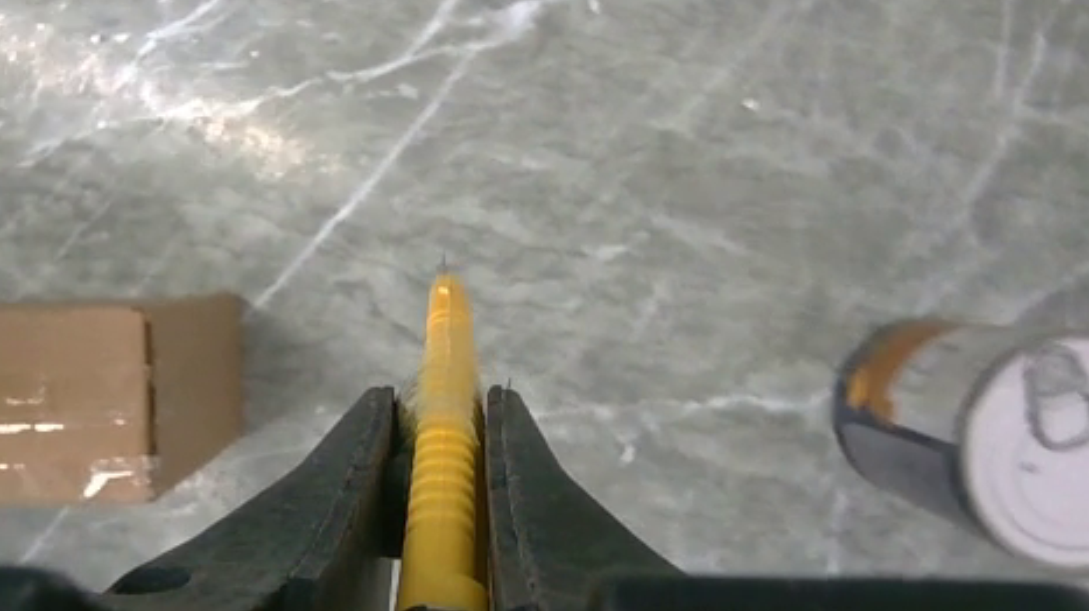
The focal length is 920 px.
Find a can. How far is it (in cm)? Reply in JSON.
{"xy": [1048, 441], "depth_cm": 27.4}
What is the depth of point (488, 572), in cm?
10.4
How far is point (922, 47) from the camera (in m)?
0.377
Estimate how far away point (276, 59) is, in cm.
37.9
